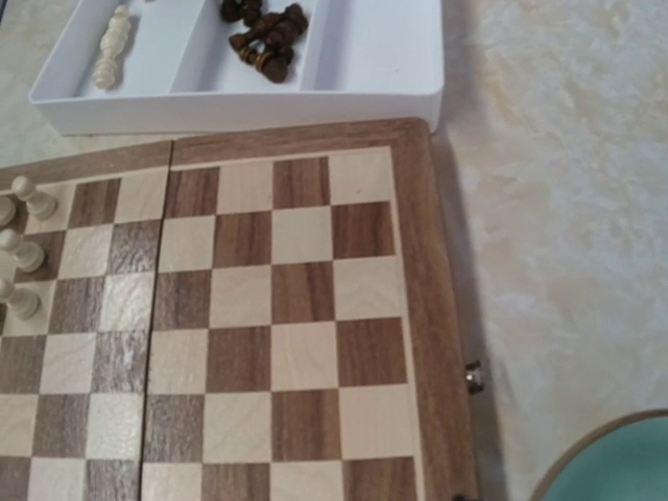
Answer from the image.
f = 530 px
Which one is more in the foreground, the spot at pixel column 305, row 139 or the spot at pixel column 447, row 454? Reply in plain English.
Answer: The spot at pixel column 447, row 454, I think.
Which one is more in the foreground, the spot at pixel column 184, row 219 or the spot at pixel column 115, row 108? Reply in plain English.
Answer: The spot at pixel column 184, row 219, I think.
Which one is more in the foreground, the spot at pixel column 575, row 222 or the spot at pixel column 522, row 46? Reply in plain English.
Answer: The spot at pixel column 575, row 222, I think.
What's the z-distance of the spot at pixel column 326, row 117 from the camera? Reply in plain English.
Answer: Estimated at 0.303 meters.
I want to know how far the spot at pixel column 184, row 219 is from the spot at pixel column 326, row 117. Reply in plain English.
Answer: Close to 0.101 meters.
